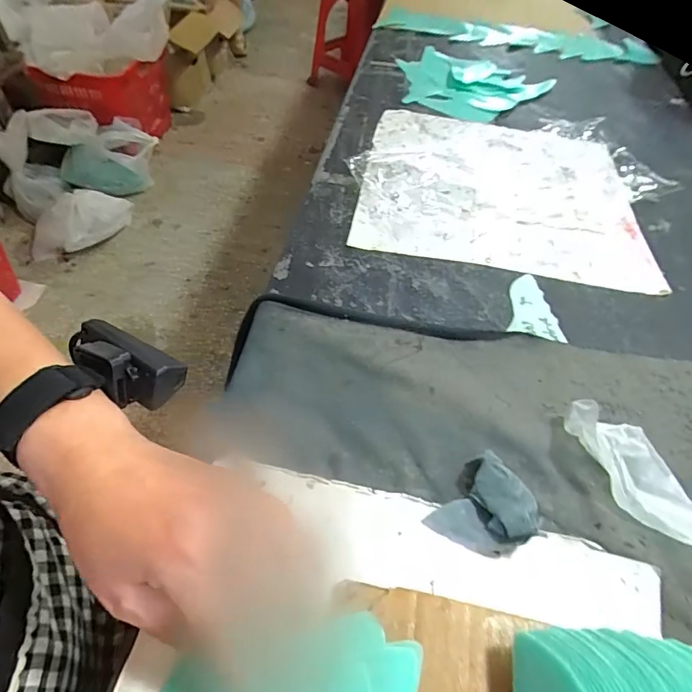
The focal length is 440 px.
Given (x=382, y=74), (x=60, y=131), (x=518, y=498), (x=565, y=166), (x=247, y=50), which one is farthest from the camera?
(x=247, y=50)

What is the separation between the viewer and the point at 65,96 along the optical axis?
1.526 metres

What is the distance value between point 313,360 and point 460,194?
29.9 centimetres

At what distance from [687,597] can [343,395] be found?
0.855 ft

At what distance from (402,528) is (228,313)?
3.715ft

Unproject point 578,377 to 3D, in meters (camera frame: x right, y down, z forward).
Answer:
(0.199, 0.027, 0.373)

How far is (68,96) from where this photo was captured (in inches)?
59.99

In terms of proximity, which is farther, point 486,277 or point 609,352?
point 486,277

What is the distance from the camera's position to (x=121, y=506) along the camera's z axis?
0.696 feet

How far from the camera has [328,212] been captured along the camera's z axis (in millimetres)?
489

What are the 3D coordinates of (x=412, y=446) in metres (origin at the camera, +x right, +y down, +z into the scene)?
(0.049, 0.075, 0.324)

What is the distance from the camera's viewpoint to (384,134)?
1.976 feet

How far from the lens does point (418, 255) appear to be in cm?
45.8

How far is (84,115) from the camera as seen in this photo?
144.9cm

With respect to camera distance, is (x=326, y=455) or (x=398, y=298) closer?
(x=326, y=455)

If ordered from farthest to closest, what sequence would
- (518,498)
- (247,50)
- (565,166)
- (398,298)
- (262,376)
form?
(247,50)
(565,166)
(398,298)
(262,376)
(518,498)

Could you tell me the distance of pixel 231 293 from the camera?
4.428 feet

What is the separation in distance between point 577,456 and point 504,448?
0.185ft

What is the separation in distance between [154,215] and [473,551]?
1591 millimetres

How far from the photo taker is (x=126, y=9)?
1.833 m

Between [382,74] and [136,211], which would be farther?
[136,211]

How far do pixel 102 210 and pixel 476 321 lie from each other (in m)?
1.361

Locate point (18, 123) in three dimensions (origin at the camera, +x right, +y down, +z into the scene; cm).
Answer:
(-105.8, -71.9, 141.0)
